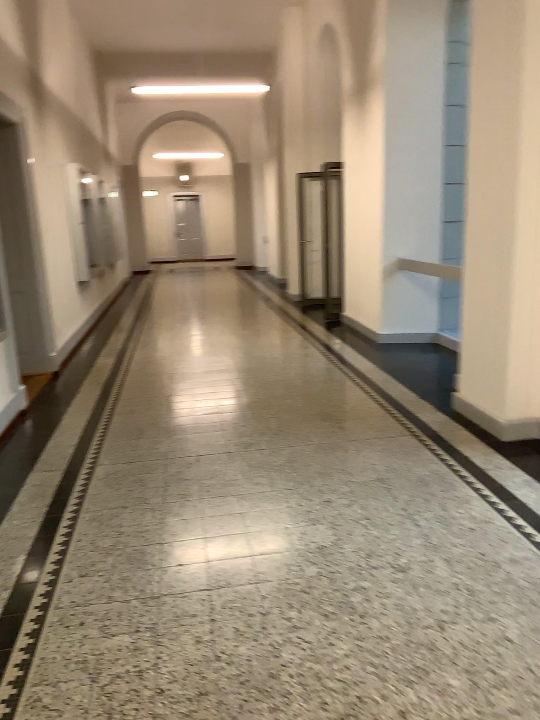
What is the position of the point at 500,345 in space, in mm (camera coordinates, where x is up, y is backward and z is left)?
(76, -3809, -1456)

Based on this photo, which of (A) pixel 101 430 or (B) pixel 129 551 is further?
(A) pixel 101 430

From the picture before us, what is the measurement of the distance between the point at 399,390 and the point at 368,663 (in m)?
3.14

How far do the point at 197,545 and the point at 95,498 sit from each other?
2.59ft

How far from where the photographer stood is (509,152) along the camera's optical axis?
3.62 metres

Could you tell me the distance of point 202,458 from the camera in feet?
12.2

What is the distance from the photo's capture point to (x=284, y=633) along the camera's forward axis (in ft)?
7.03

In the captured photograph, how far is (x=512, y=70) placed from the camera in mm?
3492

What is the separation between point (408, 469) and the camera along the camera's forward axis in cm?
344

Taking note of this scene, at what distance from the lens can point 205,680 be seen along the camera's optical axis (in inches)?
76.3

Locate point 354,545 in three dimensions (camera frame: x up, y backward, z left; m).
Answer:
(-0.84, -2.67, -0.37)

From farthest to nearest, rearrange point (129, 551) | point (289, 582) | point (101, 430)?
point (101, 430), point (129, 551), point (289, 582)

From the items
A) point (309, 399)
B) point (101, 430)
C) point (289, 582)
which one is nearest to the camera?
point (289, 582)

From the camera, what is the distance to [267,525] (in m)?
2.88

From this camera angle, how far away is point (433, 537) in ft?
8.92

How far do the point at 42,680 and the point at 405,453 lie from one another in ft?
7.79

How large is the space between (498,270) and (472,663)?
2.55 m

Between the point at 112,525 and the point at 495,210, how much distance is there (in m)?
2.92

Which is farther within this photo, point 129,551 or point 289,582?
point 129,551

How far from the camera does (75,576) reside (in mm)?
2521

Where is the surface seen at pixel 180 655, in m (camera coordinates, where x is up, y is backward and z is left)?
(-1.02, -2.06, 0.31)

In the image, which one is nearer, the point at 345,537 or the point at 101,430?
the point at 345,537

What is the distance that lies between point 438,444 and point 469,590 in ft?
5.01
